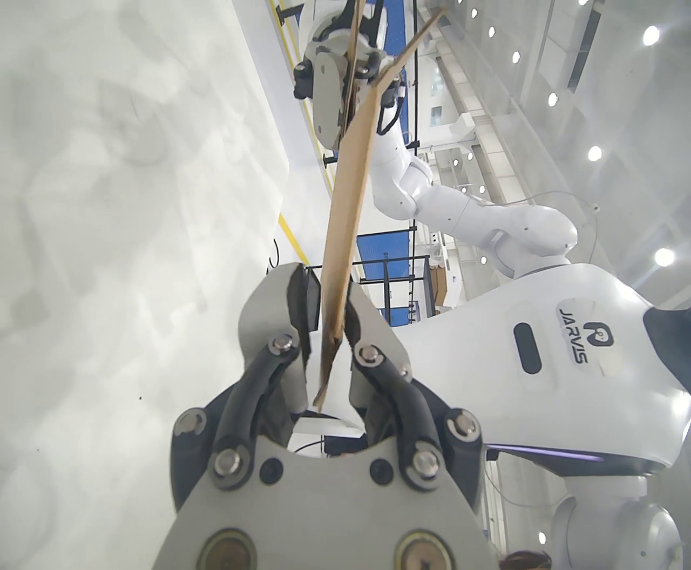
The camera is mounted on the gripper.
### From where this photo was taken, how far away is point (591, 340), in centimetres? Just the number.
29.2

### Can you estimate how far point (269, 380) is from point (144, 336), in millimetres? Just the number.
219

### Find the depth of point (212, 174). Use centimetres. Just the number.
34.6

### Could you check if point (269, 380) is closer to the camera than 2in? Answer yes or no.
No.

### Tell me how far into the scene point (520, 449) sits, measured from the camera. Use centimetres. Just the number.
33.5

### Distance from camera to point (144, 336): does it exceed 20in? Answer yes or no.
No.

